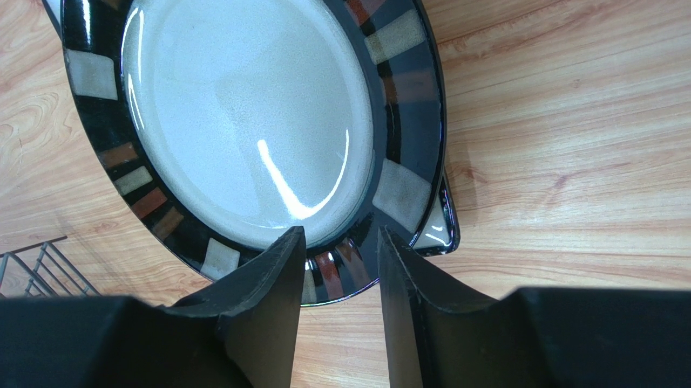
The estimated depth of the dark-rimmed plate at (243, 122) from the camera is 7.7 in.
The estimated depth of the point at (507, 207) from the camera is 6.8 in.
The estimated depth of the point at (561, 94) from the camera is 5.7 in.
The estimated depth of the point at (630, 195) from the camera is 5.9 in.
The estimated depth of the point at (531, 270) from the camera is 7.2 in.
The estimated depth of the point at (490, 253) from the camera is 7.4 in.
